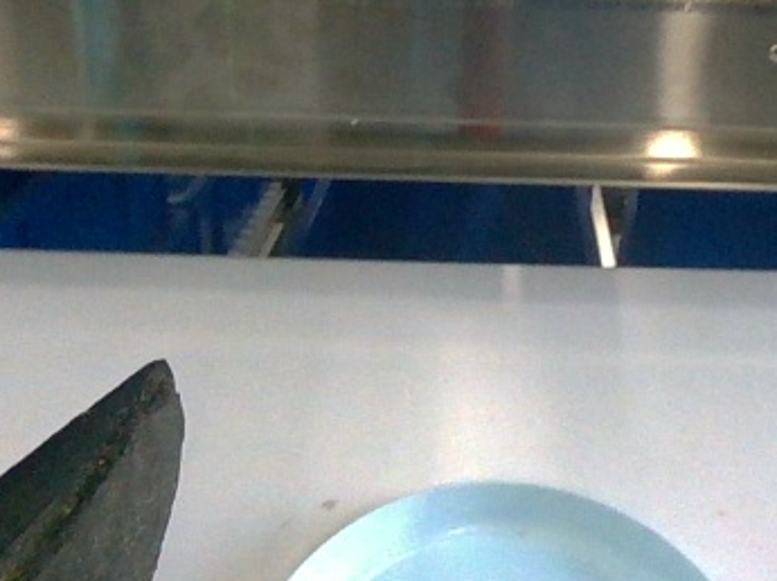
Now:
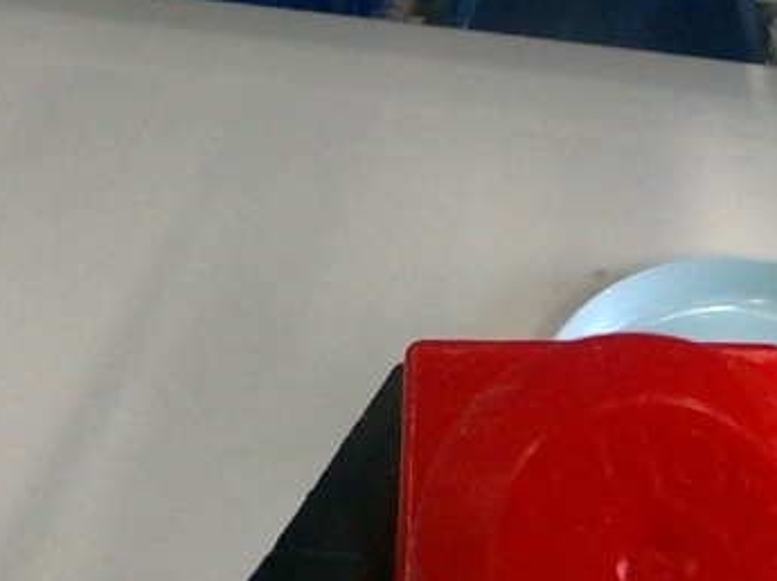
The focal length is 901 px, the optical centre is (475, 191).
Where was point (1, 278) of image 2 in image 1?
out of view
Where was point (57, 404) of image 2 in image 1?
out of view
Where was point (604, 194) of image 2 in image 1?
[350, 416]
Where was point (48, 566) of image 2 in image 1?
out of view
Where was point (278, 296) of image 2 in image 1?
out of view
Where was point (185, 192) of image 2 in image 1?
out of view
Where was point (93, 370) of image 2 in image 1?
out of view
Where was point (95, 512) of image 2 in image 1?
out of view
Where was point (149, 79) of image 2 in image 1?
out of view
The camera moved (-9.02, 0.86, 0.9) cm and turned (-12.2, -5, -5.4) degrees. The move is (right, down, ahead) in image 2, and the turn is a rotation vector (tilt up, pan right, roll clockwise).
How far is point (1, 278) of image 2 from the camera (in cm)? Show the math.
Match in image 1: out of view, so can't triangulate
Depth ≈ 38.4 cm
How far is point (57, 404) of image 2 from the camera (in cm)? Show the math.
Match in image 1: out of view, so can't triangulate
Depth ≈ 34.4 cm
